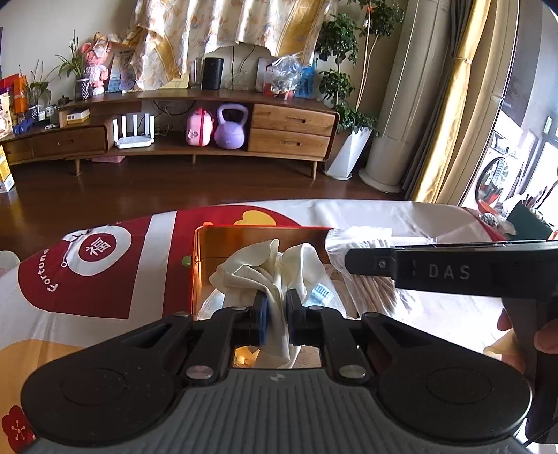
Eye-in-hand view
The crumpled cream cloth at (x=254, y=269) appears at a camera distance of 0.150 meters.
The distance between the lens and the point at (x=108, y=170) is 1.363 meters.
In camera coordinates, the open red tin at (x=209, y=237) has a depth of 0.294 meters.
